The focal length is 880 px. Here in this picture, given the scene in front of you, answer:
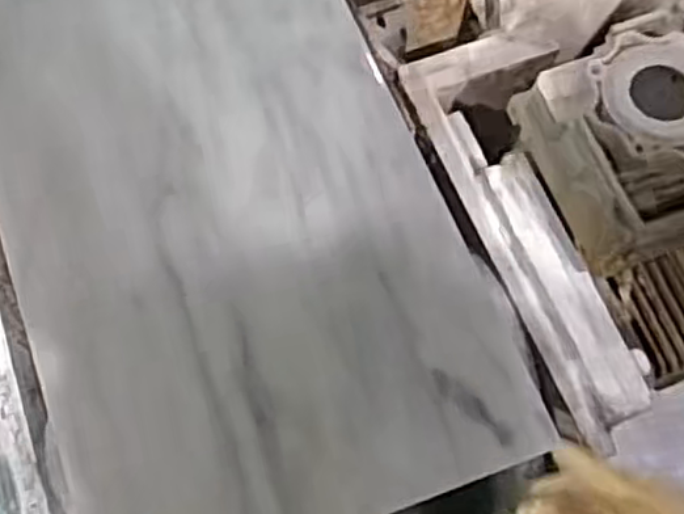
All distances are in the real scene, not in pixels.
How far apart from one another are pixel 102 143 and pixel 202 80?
0.292ft

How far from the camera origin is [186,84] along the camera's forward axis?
65.1cm

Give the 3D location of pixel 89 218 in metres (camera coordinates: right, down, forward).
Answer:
(-0.183, -0.028, 0.617)

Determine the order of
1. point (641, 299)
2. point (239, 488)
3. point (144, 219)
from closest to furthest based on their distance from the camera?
point (239, 488), point (144, 219), point (641, 299)

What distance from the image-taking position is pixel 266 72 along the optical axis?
2.146ft

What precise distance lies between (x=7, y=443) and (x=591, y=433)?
1.336ft

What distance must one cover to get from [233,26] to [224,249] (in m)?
0.184

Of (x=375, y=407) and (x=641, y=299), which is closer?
(x=375, y=407)

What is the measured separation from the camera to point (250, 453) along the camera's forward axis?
1.866 ft

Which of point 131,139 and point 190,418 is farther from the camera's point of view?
point 131,139

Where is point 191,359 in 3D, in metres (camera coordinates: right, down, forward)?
(-0.102, 0.069, 0.587)

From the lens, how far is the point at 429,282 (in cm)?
60.4

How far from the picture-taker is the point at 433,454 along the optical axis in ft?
1.883

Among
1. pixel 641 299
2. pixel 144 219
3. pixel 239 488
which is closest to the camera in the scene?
pixel 239 488

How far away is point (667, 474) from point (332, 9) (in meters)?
0.977

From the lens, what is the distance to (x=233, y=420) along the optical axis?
575mm

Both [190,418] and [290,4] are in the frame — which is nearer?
[190,418]

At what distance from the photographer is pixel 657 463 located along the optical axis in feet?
4.457

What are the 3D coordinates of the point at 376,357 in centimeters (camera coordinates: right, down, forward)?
(2.2, 6.6, 58.9)

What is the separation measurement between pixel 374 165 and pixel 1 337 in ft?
1.002

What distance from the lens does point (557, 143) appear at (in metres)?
0.628

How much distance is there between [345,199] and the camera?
0.627 meters

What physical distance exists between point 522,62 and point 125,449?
433 millimetres
